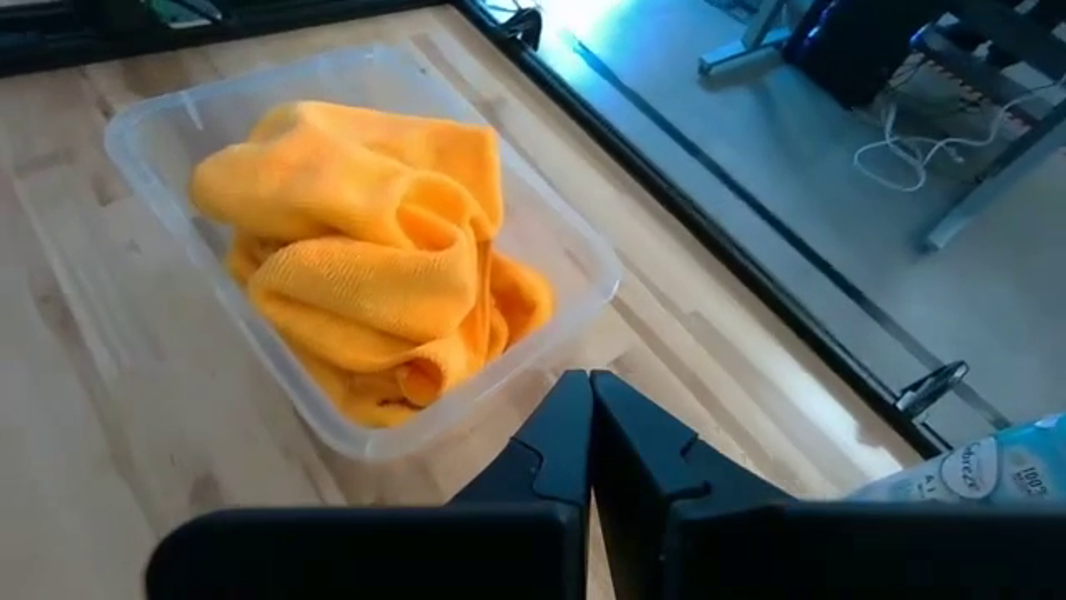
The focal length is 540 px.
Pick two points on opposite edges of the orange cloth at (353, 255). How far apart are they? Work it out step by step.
Real size ≈ 15.5 cm
Edge pixels: (265, 316), (497, 156)
Size in the image = √((497 - 265)² + (316 - 156)²) = 282 px
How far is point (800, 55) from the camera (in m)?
2.756
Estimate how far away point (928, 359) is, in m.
1.799
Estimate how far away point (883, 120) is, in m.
2.636
